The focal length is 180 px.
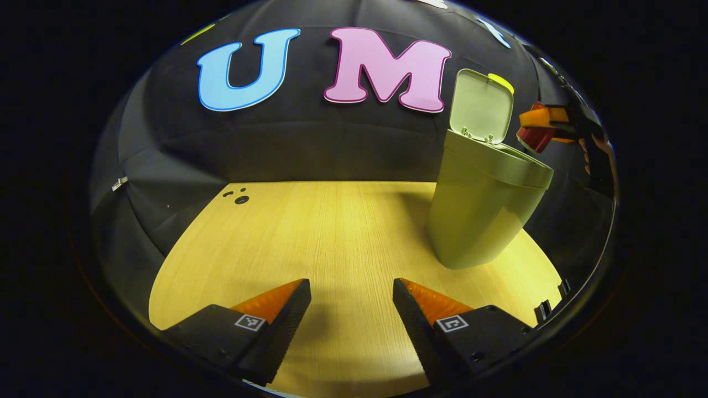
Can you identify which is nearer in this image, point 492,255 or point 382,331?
point 382,331

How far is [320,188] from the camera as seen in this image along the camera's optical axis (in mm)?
609

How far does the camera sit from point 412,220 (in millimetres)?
481

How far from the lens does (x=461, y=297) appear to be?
10.16 inches

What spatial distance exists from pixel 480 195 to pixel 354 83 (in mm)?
426

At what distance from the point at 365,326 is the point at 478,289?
25.0 centimetres

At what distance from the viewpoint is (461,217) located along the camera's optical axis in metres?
0.283

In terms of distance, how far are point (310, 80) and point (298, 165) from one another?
31.0 centimetres

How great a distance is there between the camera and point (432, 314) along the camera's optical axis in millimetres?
84

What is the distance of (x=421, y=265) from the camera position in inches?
13.55

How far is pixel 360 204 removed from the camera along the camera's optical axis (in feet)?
1.757

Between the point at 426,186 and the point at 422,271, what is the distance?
43.2 cm

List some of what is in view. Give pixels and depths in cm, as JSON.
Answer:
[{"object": "desk", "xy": [332, 232], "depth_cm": 43.1}]

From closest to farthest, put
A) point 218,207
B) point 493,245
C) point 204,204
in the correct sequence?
point 493,245 → point 218,207 → point 204,204

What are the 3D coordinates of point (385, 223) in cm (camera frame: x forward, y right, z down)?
(46.6, 8.7, 5.6)

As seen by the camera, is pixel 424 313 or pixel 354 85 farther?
pixel 354 85

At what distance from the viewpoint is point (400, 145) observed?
0.526 m

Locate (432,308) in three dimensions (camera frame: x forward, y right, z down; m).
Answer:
(0.091, 0.053, 0.079)
